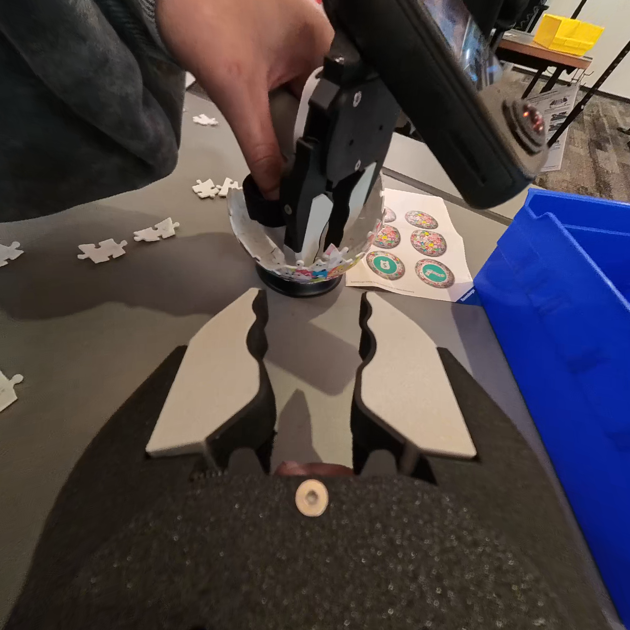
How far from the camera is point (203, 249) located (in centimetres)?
27.4

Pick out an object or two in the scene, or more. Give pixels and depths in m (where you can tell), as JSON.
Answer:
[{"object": "dark round stand", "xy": [300, 286]}, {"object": "blue bin", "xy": [562, 306], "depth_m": 0.189}, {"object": "half-built puzzle ball", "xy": [254, 238], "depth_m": 0.218}, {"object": "printed instruction sheet", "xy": [419, 259], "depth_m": 0.311}]

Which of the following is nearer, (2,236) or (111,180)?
(111,180)

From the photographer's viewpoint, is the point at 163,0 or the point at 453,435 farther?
the point at 163,0

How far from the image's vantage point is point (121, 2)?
0.381 ft

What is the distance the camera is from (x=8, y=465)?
15.3cm

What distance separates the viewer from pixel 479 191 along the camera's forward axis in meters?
0.11

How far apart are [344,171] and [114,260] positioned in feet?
0.75

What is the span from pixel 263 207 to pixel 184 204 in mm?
192

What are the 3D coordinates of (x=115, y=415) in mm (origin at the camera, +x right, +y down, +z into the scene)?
(-51, 26, 67)

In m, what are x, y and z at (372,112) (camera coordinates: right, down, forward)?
(0.031, -0.107, 0.140)

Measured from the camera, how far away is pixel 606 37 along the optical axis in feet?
10.84

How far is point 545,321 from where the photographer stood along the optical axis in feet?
0.66

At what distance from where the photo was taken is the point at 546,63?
154.4cm

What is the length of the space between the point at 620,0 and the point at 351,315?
5.88 meters

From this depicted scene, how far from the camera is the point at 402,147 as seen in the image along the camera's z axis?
1.620 ft

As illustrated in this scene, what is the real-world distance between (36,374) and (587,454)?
1.214ft

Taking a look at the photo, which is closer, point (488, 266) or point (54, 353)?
point (54, 353)
